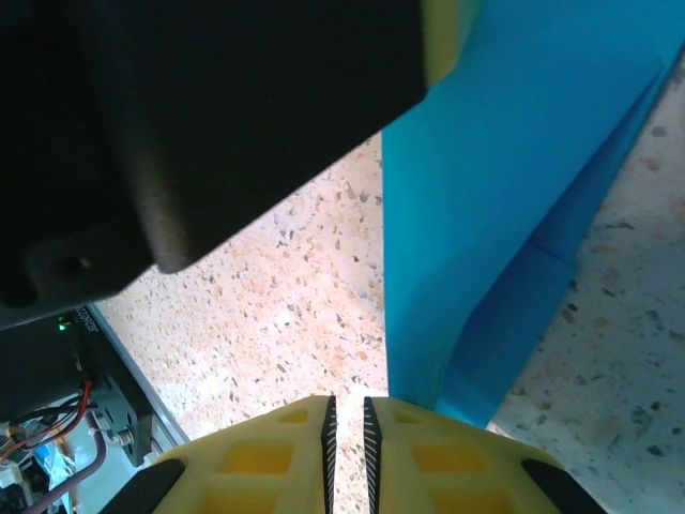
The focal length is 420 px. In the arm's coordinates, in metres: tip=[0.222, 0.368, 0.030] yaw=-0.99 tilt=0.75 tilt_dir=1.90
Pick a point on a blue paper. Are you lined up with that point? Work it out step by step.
Blue paper: at (482, 160)
Spot straight below the gripper: (394, 385)
Offset right in the image ≈ 0.017 m
Offset up in the image ≈ 0.055 m
Image right, in the arm's axes = (cos(yaw), sin(yaw)) = (cos(-0.99), sin(-0.99)) = (0.549, -0.836)
Image up, in the arm's axes = (-sin(yaw), cos(yaw)) = (0.836, 0.549)
Move = offset right × image right + offset up × image up = 0.017 × (0.549, -0.836) + 0.055 × (0.836, 0.549) = (0.055, 0.016) m
Target = tip + move = (0.222, 0.368) + (0.055, 0.016) = (0.277, 0.384) m
Distance to move = √(0.055² + 0.016²) = 0.057 m
Lined up (within 0.02 m)? 0.057 ≥ 0.02, so no
